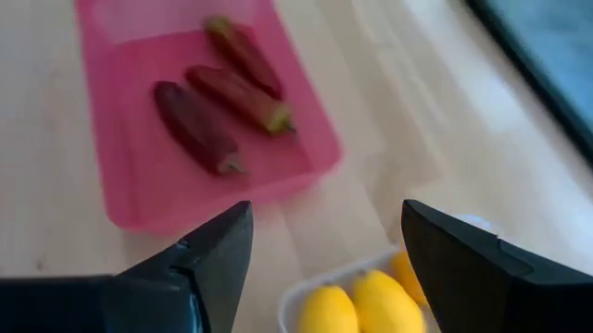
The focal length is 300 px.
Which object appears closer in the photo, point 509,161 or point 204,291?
point 204,291

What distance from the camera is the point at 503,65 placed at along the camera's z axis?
0.429 meters

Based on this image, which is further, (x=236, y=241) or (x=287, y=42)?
(x=287, y=42)

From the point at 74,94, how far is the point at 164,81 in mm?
99

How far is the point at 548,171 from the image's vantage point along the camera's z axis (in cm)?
36.7

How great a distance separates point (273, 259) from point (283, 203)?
54 mm

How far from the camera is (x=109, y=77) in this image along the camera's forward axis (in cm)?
32.4

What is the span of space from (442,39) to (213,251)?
0.475 m

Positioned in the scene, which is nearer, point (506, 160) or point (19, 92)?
point (19, 92)

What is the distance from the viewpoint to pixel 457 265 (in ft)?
0.244

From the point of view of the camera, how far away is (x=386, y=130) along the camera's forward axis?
0.356 m

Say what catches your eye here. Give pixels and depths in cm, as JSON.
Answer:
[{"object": "lemons", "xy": [389, 307], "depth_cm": 23.5}]

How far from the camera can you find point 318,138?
0.293 m

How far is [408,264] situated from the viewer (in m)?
0.255

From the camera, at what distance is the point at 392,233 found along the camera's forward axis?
0.307m

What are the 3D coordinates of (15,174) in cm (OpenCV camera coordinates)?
(-25.8, 0.6, 27.7)

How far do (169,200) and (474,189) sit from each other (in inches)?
12.94

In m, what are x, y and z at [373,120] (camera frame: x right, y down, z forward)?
(0.093, -0.056, 0.359)
